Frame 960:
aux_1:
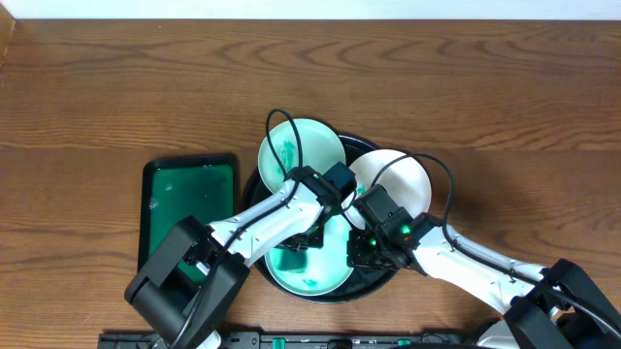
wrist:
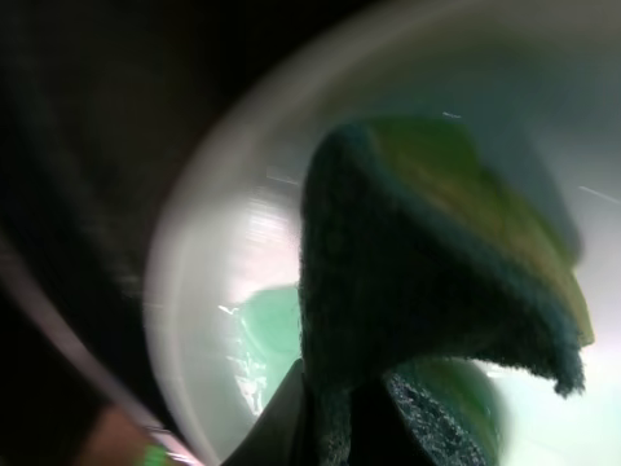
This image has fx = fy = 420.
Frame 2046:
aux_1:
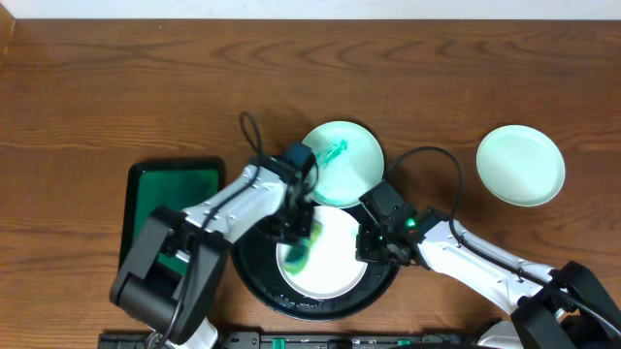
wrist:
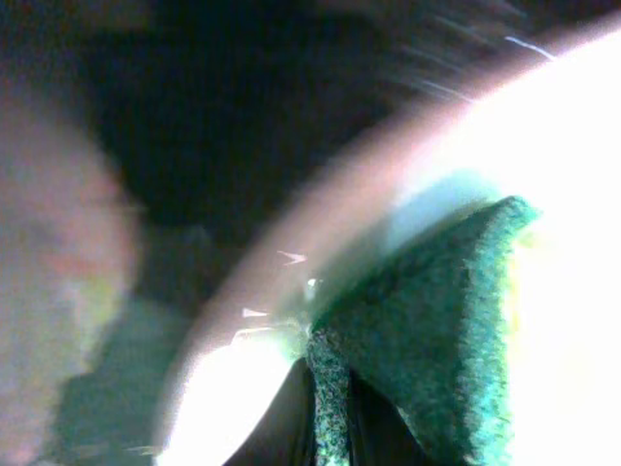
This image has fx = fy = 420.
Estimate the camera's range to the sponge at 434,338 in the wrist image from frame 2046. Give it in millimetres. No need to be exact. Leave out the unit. 88
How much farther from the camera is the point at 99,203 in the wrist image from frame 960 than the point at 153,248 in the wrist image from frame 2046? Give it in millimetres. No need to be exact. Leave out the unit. 43
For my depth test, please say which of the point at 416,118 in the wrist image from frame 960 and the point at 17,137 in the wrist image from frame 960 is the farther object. point at 17,137 in the wrist image from frame 960
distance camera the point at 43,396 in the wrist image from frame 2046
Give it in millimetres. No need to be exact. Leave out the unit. 94
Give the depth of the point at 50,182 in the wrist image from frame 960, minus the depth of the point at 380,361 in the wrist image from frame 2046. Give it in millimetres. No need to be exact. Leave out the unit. 33
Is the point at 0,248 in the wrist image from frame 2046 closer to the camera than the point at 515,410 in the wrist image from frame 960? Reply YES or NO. YES
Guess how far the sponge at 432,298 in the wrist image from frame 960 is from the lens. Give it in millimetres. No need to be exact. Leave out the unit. 83
